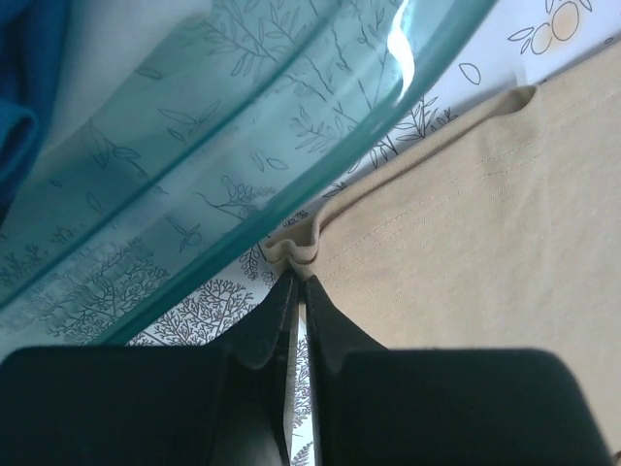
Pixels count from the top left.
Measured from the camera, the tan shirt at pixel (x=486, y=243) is 17.3 cm away.
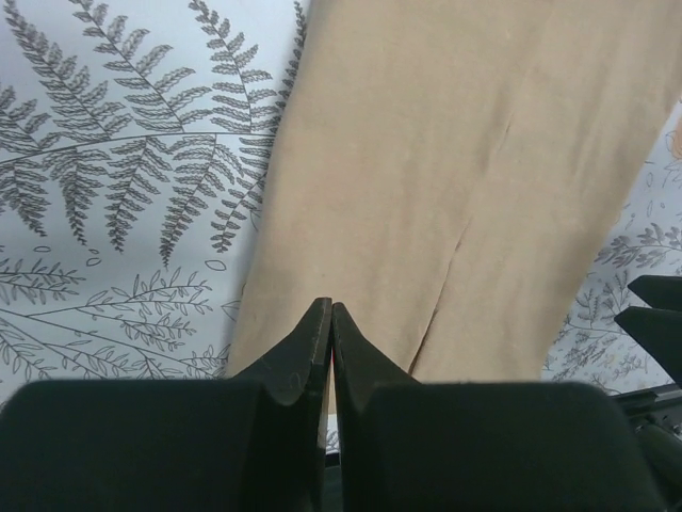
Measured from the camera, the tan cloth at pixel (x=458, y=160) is 20.2 cm away.
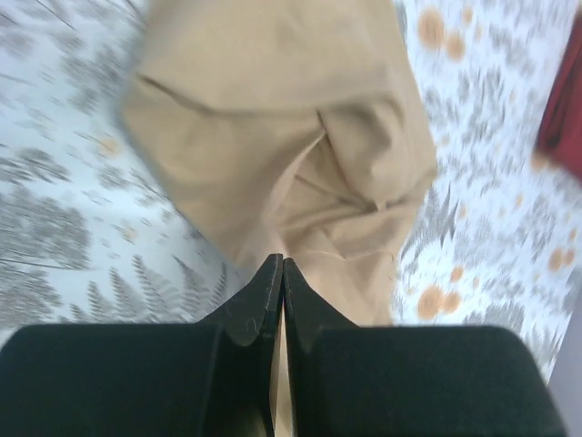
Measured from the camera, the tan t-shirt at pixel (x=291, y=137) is 28.5 cm away.
